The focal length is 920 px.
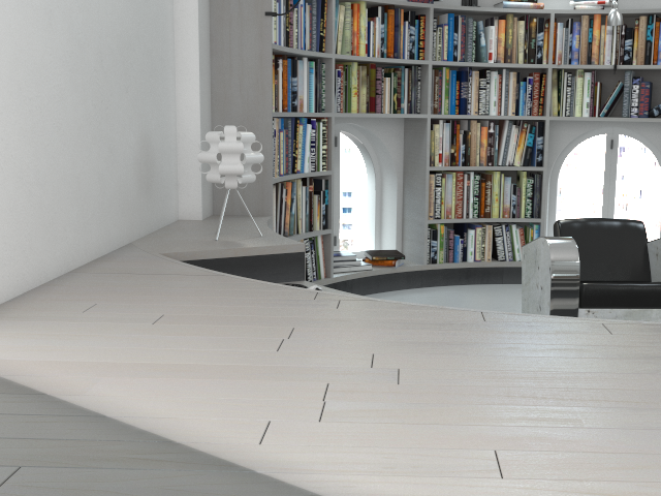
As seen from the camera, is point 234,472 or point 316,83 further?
point 316,83

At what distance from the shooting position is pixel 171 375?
2108 mm

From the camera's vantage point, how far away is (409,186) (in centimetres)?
694

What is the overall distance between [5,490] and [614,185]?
642 centimetres

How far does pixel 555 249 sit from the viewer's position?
15.2 ft

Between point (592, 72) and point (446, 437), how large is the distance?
18.4ft

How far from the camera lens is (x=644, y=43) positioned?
6.59m

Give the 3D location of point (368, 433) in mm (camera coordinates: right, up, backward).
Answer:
(72, -352, -1726)

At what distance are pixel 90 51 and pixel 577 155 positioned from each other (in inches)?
1135

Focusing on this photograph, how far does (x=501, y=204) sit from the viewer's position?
6.95m

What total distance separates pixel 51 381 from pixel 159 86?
2825 mm

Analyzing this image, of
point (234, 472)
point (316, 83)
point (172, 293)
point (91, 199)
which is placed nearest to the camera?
point (234, 472)

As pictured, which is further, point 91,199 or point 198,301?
point 91,199

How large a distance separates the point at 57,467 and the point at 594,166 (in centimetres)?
3096

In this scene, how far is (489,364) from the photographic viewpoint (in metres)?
2.20

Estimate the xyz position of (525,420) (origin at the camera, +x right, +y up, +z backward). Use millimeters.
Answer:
(388, -343, -1798)

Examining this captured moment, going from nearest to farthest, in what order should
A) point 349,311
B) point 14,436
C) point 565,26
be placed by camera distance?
point 14,436, point 349,311, point 565,26

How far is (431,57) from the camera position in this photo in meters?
6.59

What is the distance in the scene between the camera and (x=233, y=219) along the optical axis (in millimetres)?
5111

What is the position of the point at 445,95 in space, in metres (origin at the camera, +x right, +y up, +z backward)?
(0.85, 1.12, -6.76)

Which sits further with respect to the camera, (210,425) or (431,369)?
(431,369)

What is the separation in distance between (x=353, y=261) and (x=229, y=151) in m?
2.46

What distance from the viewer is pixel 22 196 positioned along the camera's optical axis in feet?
9.93
